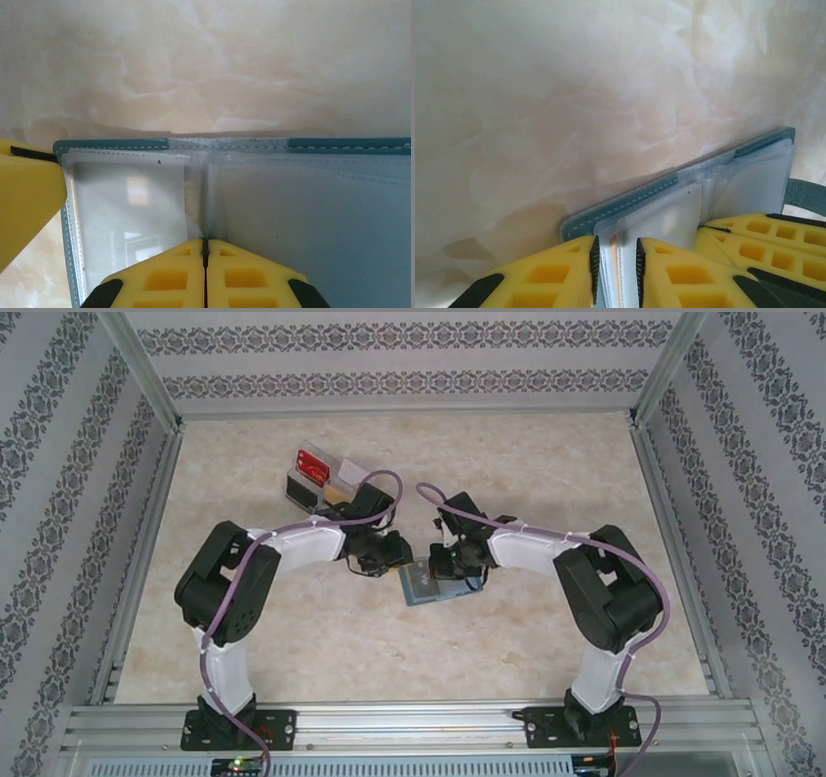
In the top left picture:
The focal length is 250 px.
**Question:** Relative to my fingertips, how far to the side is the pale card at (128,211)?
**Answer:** Just about 3.1 centimetres to the left.

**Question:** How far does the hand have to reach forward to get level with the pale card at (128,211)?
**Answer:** Roughly 1.2 centimetres.

